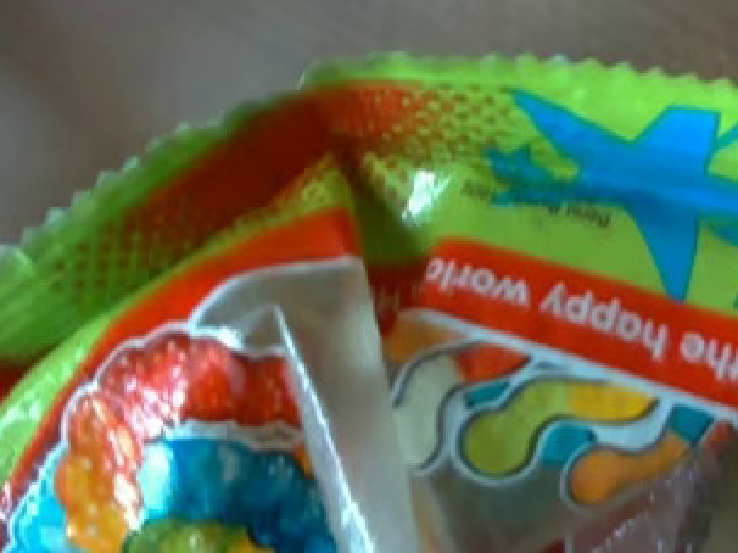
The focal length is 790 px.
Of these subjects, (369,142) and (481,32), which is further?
(481,32)

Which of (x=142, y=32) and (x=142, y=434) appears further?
(x=142, y=32)

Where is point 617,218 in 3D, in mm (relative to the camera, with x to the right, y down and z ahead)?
(28, -7, 88)

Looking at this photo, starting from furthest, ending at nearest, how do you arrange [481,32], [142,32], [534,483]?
[142,32], [481,32], [534,483]

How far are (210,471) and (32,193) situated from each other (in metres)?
0.143

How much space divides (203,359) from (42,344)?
2.2 centimetres

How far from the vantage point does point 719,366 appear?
0.279 feet

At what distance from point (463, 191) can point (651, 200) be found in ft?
0.070

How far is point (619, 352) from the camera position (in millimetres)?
87

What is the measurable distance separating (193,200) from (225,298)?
13 millimetres

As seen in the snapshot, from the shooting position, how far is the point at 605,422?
0.283 feet

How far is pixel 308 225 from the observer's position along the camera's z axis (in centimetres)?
9.4

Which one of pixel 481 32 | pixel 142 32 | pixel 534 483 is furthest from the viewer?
pixel 142 32

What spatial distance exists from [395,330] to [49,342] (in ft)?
0.140

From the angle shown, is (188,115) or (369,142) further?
(188,115)

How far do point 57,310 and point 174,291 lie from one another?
15 mm

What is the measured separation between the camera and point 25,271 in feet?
0.318

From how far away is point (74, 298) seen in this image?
98 millimetres

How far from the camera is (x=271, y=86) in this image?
16.3 cm

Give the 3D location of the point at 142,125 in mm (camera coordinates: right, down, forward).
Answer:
(-49, -33, 183)

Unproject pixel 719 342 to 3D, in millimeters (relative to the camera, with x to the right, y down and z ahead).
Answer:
(40, 7, 85)

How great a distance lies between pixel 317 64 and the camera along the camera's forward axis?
6.10 inches

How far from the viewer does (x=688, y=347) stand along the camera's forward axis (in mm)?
86
